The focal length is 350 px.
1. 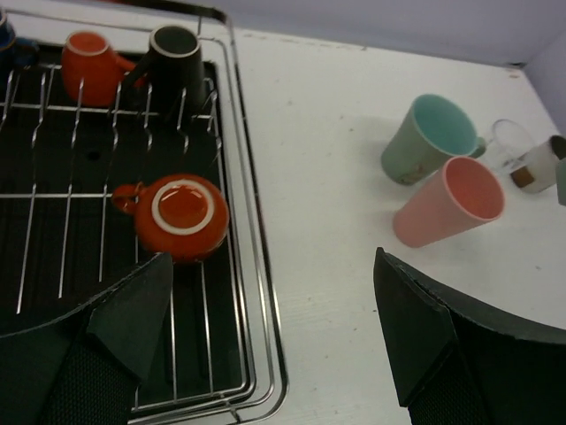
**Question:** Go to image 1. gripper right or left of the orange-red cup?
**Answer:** Left.

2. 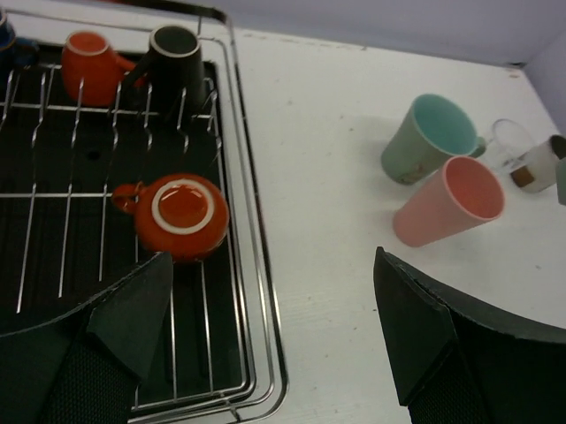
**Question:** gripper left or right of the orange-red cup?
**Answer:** Left.

